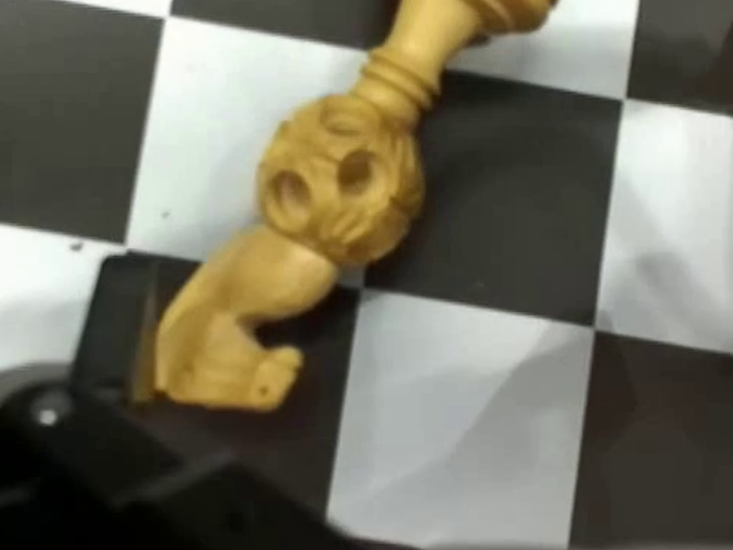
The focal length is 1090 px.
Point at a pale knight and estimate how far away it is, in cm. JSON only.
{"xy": [342, 182], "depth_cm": 16.0}
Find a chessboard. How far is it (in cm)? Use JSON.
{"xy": [544, 196], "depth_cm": 18.4}
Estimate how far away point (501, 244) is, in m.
0.18
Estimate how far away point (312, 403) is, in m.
0.18
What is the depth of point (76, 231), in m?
0.18
